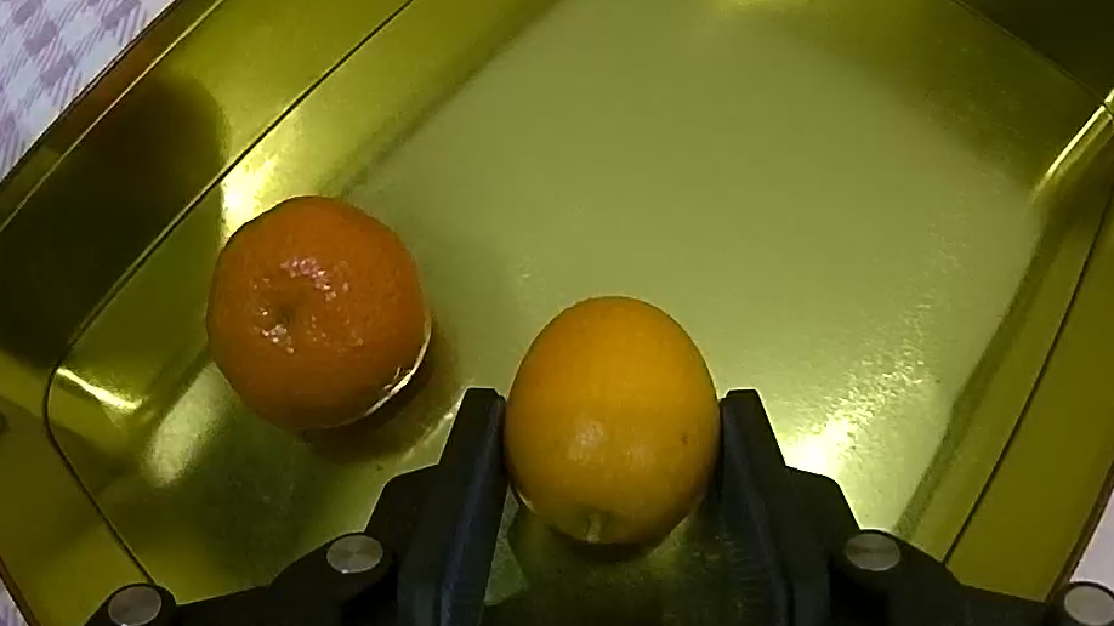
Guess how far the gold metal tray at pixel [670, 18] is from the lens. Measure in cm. 18.1 centimetres.
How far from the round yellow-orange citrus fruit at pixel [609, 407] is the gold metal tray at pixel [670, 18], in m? 0.110 metres.
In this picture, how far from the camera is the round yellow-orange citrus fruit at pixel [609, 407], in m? 0.103 metres.
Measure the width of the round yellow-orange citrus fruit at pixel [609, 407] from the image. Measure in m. 0.032 metres.
